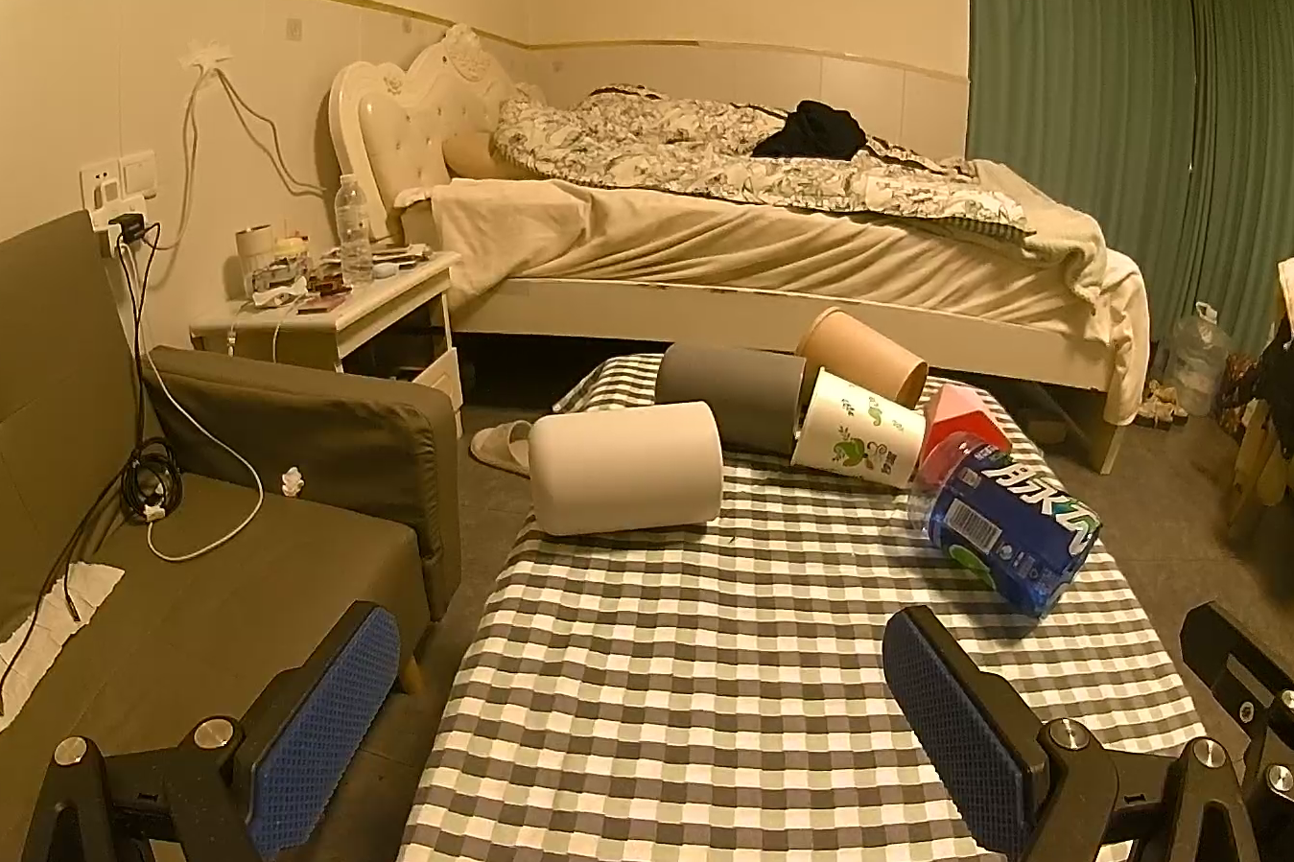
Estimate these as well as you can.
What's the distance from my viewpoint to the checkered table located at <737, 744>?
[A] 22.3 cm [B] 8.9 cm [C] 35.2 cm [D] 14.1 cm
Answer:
[A] 22.3 cm
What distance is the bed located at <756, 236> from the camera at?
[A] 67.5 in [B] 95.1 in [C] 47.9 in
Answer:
[C] 47.9 in
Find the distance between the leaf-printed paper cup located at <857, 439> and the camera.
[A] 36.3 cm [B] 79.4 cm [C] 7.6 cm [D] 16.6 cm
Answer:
[A] 36.3 cm
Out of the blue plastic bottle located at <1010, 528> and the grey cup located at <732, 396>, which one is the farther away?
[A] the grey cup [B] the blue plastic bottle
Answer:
[A] the grey cup
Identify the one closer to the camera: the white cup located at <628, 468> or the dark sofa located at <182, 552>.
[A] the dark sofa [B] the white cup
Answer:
[B] the white cup
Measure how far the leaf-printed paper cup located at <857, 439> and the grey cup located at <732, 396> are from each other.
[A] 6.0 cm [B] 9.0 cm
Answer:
[B] 9.0 cm
